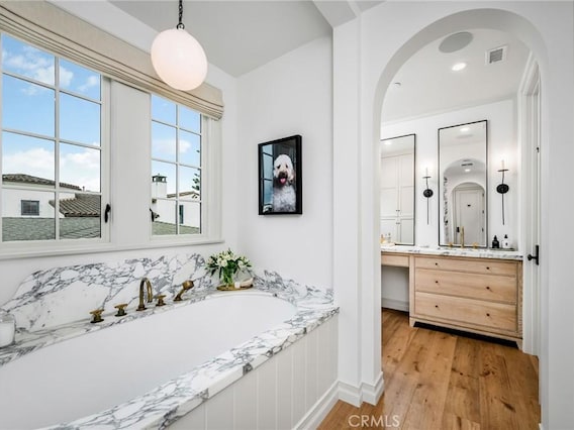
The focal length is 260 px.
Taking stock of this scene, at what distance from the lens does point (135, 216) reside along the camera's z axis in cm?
181

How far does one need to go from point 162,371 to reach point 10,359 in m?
0.73

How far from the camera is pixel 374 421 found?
148 cm

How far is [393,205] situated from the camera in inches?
132

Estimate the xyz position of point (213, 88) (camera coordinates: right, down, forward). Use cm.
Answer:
(-64, -111, 228)

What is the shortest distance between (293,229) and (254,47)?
150cm

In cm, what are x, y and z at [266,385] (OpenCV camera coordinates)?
(-9, 73, 111)

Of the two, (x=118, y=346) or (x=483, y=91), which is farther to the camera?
(x=483, y=91)

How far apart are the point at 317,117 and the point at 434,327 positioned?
2490mm

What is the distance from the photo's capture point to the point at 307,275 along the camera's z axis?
201cm

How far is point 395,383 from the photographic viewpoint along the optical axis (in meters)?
1.83

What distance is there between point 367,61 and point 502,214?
7.72 ft

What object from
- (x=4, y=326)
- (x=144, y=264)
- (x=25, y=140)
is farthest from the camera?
(x=144, y=264)

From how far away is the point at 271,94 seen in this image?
2252mm

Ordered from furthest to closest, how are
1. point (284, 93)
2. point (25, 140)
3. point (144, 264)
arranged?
point (284, 93) → point (144, 264) → point (25, 140)

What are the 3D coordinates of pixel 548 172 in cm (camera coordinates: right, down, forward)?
(120, -20, 118)

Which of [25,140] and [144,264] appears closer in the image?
[25,140]

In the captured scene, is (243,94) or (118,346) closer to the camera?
(118,346)

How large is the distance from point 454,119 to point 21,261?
396cm

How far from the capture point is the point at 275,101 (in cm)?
223

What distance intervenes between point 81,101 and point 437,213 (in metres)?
3.46

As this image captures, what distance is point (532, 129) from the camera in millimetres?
2207

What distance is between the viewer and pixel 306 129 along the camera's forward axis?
2.03 metres
